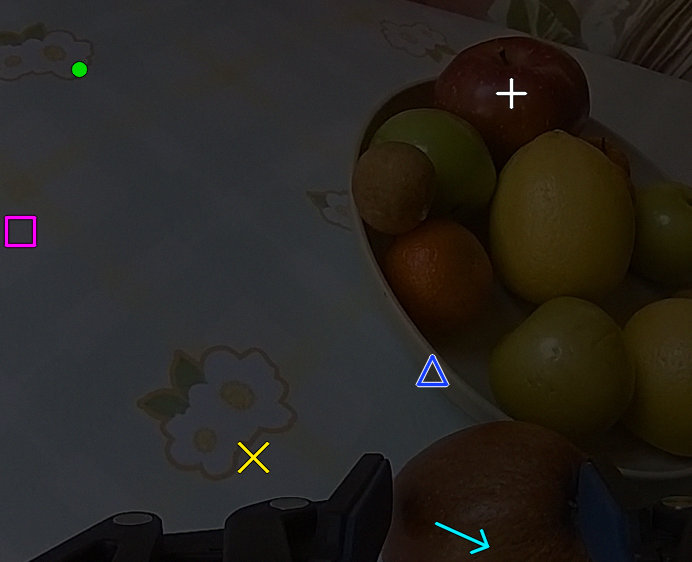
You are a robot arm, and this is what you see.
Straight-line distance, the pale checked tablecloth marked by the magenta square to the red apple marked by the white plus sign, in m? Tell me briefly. Estimated: 0.180m.
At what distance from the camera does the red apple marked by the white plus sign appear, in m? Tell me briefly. 0.257m or so.
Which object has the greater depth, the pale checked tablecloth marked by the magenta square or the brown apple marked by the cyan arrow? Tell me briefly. Probably the pale checked tablecloth.
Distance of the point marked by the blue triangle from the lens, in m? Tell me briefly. It's 0.210m away.
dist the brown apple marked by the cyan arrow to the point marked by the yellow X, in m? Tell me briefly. About 0.083m, straight-line.
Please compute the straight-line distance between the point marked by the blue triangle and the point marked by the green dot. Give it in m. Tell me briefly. Roughly 0.178m in a straight line.
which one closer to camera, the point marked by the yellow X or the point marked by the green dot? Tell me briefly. The point marked by the yellow X, it seems.
